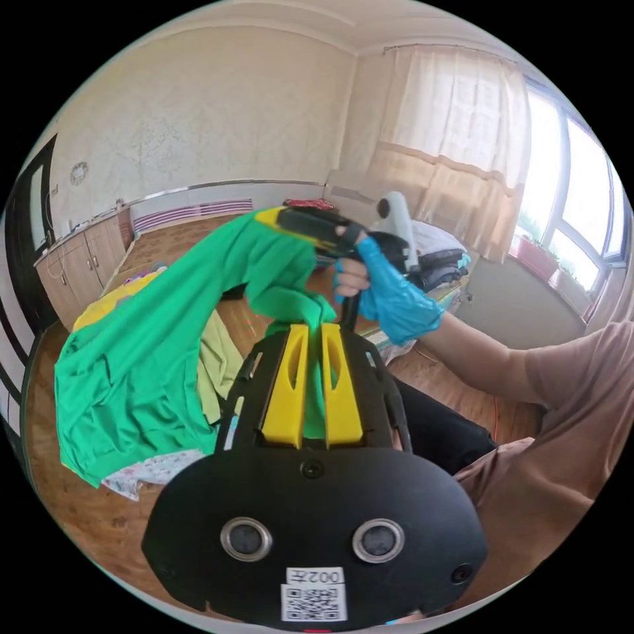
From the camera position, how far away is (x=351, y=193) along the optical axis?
5.735 ft

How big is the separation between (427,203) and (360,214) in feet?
2.382

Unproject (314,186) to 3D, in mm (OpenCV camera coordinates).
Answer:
(-62, -1640, 1916)

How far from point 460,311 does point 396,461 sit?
1.683 metres

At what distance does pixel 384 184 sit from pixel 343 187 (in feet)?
1.846

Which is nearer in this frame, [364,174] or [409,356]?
[409,356]

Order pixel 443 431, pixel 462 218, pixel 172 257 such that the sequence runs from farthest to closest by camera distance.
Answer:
1. pixel 462 218
2. pixel 172 257
3. pixel 443 431

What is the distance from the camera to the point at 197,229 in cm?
120.8

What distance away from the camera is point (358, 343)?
0.331ft

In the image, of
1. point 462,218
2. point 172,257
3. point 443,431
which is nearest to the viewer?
point 443,431

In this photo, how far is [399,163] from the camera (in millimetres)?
1241

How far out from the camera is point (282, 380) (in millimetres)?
80

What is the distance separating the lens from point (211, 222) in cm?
136.8

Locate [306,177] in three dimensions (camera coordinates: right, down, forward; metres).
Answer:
(-0.145, -1.690, 1.807)

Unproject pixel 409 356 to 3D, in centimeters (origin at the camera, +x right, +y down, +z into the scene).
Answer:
(61.4, 23.7, 116.1)

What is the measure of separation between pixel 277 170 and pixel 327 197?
703 millimetres

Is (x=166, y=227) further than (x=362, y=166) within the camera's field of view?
No

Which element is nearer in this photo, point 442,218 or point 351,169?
point 442,218

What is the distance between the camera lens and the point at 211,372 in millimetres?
347

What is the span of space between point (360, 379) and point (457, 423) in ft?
1.262

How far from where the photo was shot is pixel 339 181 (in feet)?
5.997

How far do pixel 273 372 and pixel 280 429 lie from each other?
2.8 centimetres

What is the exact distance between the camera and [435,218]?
117.4 centimetres
